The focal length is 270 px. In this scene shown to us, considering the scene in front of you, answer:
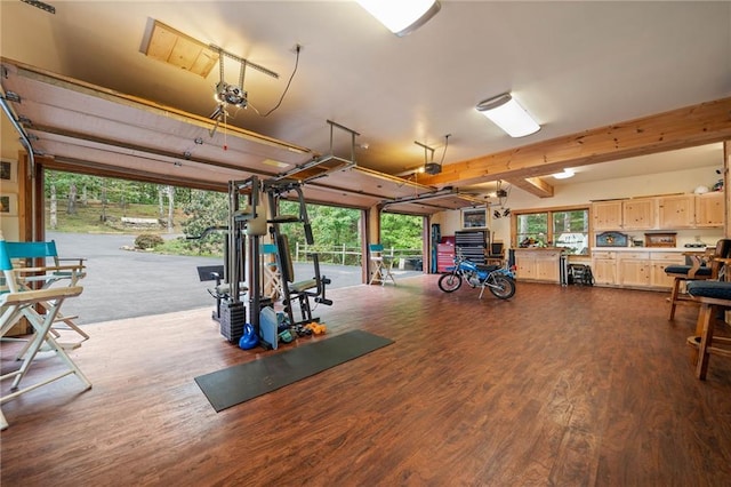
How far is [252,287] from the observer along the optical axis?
10.5 feet

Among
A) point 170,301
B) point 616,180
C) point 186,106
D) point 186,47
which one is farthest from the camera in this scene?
point 616,180

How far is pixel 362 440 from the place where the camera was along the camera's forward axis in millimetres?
1561

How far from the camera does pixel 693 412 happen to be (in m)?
1.77

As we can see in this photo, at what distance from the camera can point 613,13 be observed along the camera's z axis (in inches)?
71.1

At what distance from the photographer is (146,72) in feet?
7.84

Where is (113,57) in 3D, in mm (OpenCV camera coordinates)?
(-2028, -1495, 2176)

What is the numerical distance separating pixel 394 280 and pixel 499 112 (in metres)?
5.60

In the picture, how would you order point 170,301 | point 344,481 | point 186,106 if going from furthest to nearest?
point 170,301
point 186,106
point 344,481

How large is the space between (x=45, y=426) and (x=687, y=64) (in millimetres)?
5484

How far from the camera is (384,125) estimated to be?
11.5 feet

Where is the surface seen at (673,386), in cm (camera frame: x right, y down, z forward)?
(238, 111, 209)

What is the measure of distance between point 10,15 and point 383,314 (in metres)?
4.52

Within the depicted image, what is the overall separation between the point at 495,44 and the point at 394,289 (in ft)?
17.6

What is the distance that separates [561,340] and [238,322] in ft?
12.4

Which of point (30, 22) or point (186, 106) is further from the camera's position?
point (186, 106)

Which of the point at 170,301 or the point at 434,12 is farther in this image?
the point at 170,301

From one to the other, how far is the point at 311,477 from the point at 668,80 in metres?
4.29

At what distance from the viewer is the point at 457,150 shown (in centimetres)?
449

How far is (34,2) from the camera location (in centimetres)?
166

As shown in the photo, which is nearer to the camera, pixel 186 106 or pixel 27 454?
pixel 27 454

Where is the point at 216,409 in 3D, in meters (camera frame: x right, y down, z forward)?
(-1.03, 1.14, 1.86)

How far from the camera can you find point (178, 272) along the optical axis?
302 inches
